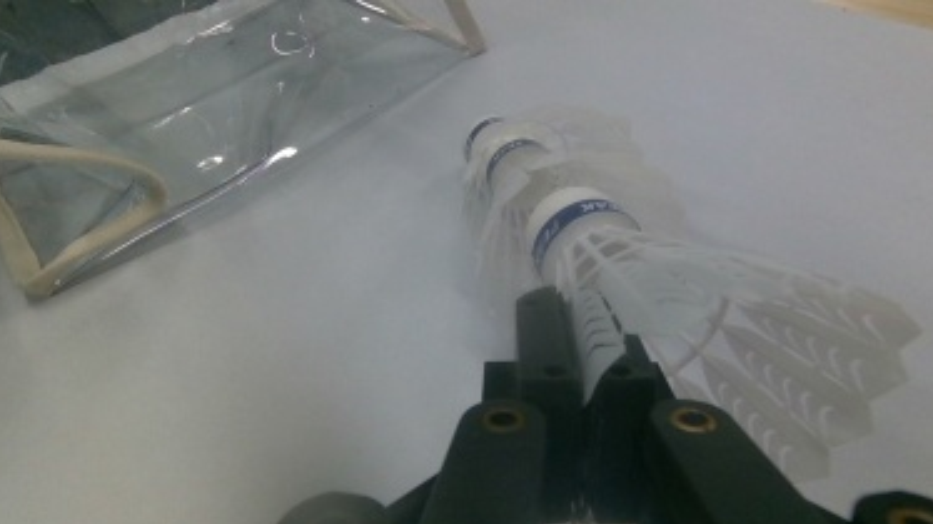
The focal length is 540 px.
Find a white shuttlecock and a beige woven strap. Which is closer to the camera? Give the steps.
White shuttlecock: pixel (774, 343), depth ≈ 12.4 cm
Beige woven strap: pixel (36, 275), depth ≈ 22.3 cm
Depths: 12.4 < 22.3
Closer: white shuttlecock
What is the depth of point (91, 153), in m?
0.203
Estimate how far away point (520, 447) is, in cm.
6.6
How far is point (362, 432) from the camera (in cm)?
16.6
